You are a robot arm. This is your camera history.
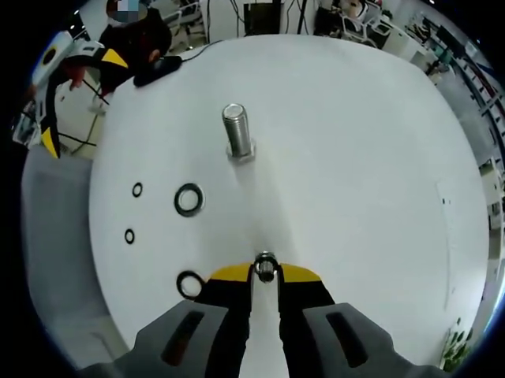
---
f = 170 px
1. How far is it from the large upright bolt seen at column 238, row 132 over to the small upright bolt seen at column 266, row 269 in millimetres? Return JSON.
{"result_mm": 107}
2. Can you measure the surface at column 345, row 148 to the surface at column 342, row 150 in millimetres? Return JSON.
{"result_mm": 6}
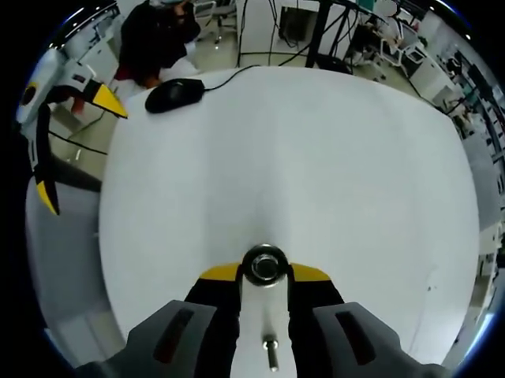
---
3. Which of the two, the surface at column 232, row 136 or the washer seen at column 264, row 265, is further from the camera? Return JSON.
{"result": "surface at column 232, row 136"}
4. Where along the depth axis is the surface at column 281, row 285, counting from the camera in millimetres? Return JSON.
{"result_mm": 164}
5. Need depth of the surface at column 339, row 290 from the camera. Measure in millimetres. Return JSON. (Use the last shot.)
{"result_mm": 161}
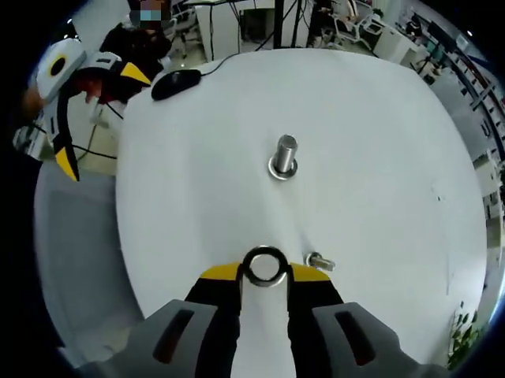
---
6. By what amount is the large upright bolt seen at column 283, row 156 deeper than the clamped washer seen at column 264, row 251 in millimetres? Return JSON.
{"result_mm": 31}
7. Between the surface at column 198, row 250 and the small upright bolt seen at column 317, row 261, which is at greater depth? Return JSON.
{"result": "surface at column 198, row 250"}
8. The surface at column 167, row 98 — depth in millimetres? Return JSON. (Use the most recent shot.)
{"result_mm": 259}
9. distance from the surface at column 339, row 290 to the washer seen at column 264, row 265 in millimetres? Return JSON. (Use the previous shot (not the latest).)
{"result_mm": 120}
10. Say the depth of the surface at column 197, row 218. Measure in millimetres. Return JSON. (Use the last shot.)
{"result_mm": 195}
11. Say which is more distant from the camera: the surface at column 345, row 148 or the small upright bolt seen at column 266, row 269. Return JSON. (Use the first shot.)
{"result": "surface at column 345, row 148"}
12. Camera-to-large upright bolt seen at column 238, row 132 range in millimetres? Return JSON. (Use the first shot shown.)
{"result_mm": 127}
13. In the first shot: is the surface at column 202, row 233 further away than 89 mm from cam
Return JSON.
{"result": true}
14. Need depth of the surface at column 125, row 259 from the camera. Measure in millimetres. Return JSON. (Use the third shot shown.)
{"result_mm": 179}
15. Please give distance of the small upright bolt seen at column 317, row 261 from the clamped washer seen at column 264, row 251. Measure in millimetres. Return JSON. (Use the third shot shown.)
{"result_mm": 62}
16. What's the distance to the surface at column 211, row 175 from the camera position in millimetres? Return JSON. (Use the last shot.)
{"result_mm": 210}
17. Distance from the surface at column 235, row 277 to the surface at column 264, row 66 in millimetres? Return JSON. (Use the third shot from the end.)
{"result_mm": 291}
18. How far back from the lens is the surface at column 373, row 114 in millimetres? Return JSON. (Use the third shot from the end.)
{"result_mm": 194}
